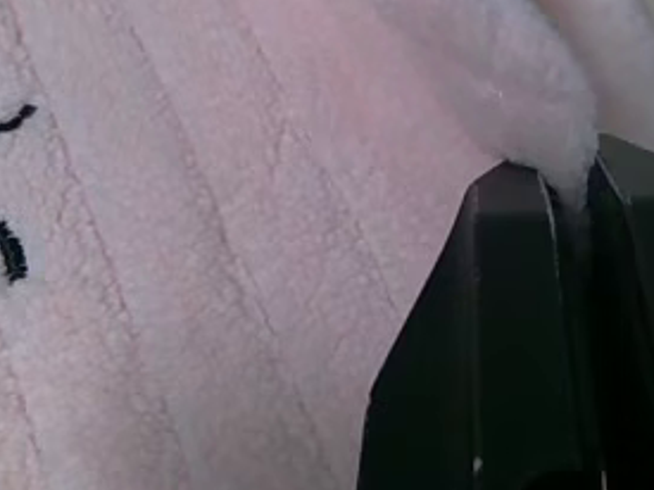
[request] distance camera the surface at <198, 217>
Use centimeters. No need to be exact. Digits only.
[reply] 12
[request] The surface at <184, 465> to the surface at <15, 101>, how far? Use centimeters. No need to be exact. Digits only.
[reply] 5
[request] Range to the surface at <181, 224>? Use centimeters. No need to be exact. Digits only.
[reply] 12
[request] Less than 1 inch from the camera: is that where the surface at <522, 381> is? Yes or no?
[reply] no
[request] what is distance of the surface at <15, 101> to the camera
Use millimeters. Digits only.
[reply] 126
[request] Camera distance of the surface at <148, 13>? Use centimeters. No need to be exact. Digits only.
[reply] 13
